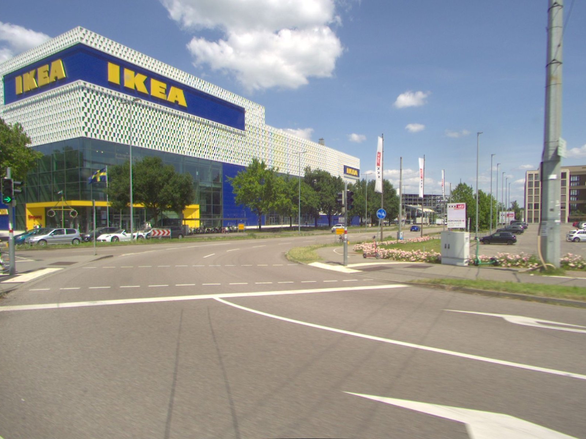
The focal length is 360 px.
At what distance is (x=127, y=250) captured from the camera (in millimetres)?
25378

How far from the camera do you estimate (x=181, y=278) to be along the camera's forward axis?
37.6 feet

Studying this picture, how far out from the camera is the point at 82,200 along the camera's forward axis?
59832mm

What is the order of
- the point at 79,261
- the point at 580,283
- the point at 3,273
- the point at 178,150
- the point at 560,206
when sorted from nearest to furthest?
the point at 580,283
the point at 560,206
the point at 3,273
the point at 79,261
the point at 178,150

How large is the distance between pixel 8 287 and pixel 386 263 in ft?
44.2

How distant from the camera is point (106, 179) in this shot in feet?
183

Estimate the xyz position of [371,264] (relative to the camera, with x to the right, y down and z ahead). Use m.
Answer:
(3.48, 1.91, 15.62)

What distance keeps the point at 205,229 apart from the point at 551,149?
5814 cm

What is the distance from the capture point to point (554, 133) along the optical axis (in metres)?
10.3

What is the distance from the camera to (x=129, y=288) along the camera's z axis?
31.5 ft

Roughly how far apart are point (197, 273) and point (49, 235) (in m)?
22.1

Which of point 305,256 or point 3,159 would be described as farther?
point 3,159

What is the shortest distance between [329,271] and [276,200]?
58623 mm

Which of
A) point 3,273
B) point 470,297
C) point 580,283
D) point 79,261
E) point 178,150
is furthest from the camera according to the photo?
point 178,150

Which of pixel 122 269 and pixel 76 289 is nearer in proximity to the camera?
pixel 76 289

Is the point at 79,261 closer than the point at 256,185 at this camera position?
Yes

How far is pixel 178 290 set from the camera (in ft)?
30.2

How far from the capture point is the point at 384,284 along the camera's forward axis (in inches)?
419

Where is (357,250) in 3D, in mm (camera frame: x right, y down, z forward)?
(4841, 2237, 26675)

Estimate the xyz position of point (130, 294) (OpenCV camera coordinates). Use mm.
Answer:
(-3833, 1720, 8648)

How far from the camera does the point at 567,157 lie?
34.6 ft

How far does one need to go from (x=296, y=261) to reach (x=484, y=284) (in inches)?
417

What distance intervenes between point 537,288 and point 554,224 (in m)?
3.33
